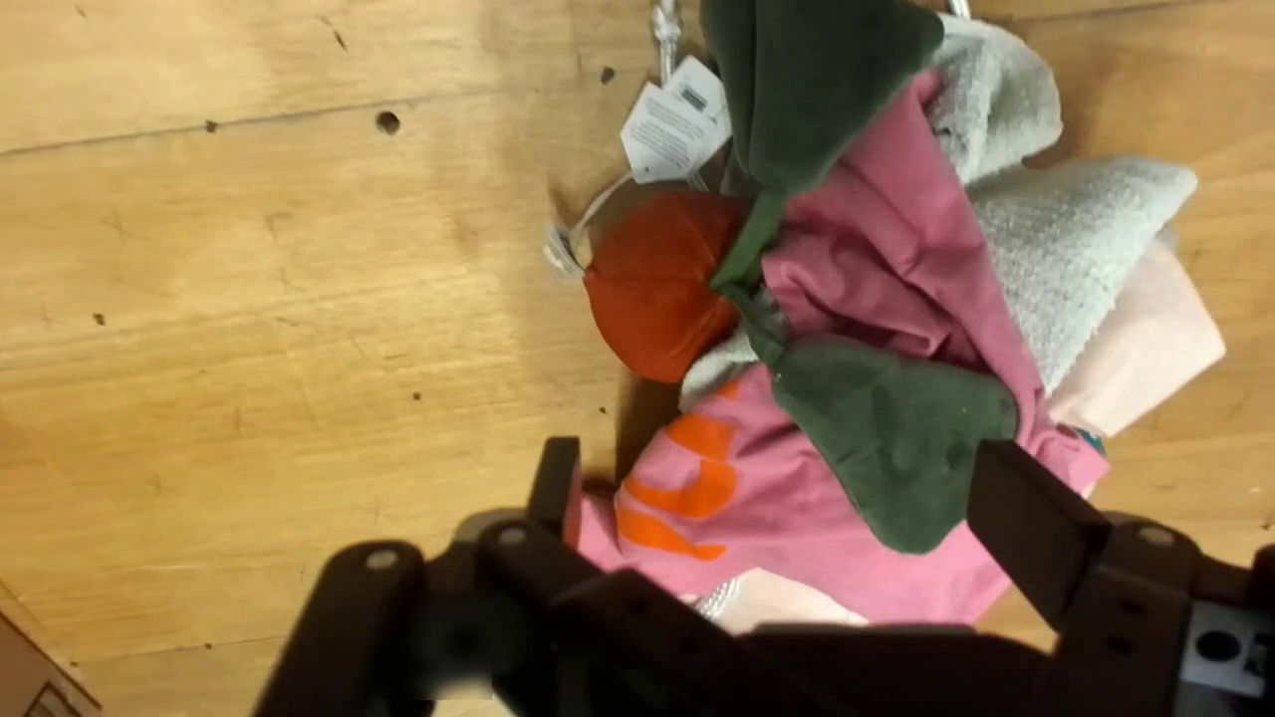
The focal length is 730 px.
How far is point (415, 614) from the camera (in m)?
0.104
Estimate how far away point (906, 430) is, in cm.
24.5
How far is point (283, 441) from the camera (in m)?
0.377
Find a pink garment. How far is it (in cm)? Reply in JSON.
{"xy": [1152, 347], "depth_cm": 26.8}
